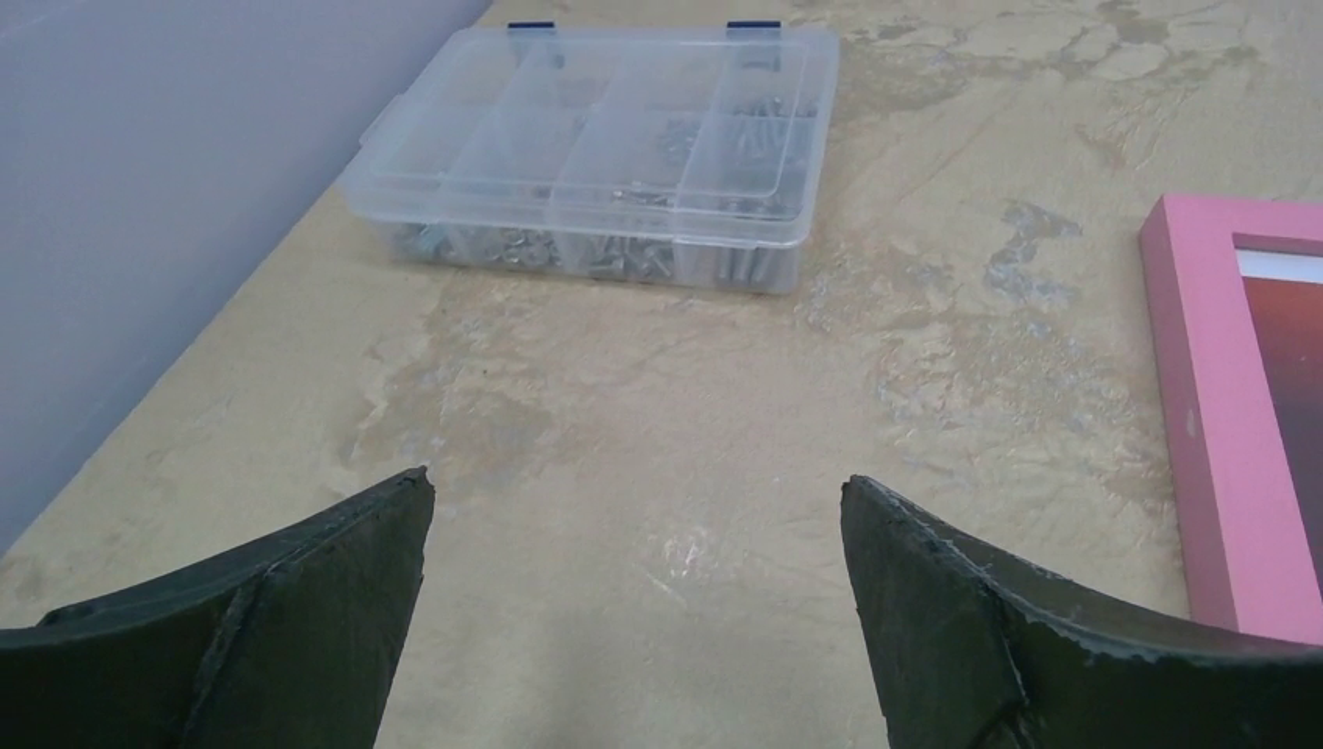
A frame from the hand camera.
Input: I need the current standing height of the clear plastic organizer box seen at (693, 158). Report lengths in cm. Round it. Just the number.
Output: 5
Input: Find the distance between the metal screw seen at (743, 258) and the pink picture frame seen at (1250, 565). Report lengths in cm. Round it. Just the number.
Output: 18
